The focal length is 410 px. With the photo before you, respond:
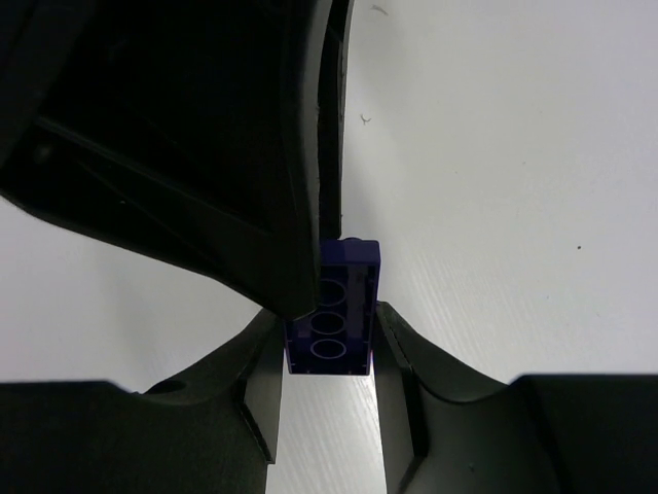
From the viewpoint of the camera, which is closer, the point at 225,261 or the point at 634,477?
the point at 634,477

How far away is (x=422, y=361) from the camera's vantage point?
0.293ft

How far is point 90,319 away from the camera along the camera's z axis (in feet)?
0.94

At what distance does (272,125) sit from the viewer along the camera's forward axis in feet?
0.24

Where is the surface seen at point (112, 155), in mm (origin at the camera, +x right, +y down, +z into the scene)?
(-40, -17, 72)

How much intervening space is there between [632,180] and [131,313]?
1.221ft

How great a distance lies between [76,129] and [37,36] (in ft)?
0.05

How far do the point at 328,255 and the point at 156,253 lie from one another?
0.148ft

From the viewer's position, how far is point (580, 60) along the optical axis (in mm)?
292

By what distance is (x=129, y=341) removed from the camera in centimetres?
28.5

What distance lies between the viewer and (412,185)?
28.9 centimetres

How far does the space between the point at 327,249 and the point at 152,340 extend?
221mm

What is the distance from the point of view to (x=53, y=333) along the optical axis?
0.938ft

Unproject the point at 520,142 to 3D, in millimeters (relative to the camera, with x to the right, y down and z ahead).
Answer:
(133, -79, 290)

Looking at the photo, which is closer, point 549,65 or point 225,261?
point 225,261

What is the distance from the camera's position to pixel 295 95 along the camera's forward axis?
0.07m

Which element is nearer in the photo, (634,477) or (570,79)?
(634,477)

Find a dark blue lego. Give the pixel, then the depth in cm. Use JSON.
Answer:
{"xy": [331, 307], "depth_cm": 12.9}
